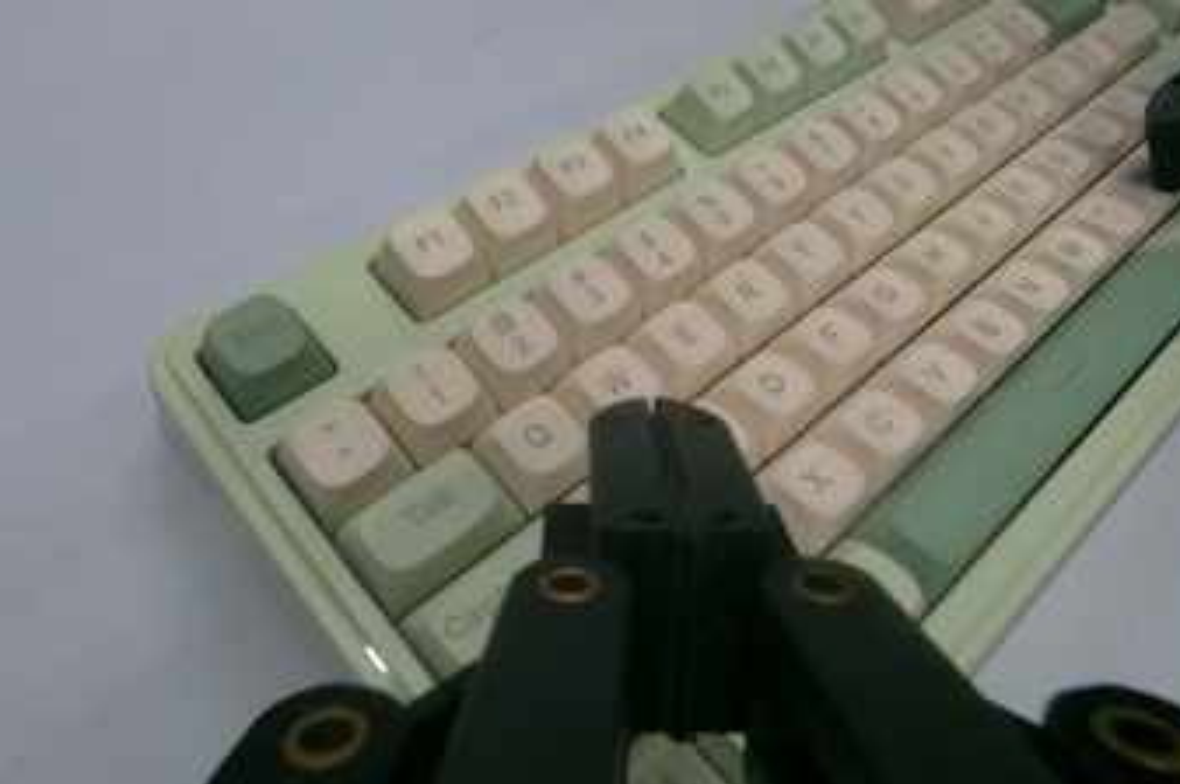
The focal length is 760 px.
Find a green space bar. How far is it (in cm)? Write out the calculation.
Position in the image: (929, 526)
Edge pixels: (1006, 377), (1070, 442)
Apparent size = √((1070 - 1006)² + (442 - 377)²) = 91 px
Physical size ≈ 1.7 cm
Distance from the camera = focal length × physical size / apparent size = 760 × 1.7 / 91 = 14.2 cm
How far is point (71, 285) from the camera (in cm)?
19.1
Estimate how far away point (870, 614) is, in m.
0.066
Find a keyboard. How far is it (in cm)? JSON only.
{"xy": [852, 243], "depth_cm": 17.0}
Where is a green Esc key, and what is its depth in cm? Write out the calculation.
Position in the image: (264, 358)
Edge pixels: (231, 305), (289, 397)
Apparent size = √((289 - 231)² + (397 - 305)²) = 109 px
Physical size ≈ 1.9 cm
Distance from the camera = focal length × physical size / apparent size = 760 × 1.9 / 109 = 13.2 cm
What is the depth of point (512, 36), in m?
0.263
